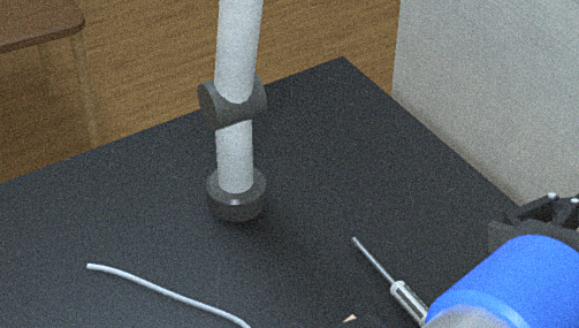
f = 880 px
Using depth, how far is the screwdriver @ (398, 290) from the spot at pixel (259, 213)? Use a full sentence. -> The vector from the screwdriver @ (398, 290) to the spot at pixel (259, 213) has a length of 19.7 centimetres.
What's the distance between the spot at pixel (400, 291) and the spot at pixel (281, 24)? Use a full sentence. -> Taking depth into account, the spot at pixel (400, 291) and the spot at pixel (281, 24) are 195.9 centimetres apart.
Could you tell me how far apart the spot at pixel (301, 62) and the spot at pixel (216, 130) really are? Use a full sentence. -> The segment joining the spot at pixel (301, 62) and the spot at pixel (216, 130) has a length of 172.8 centimetres.
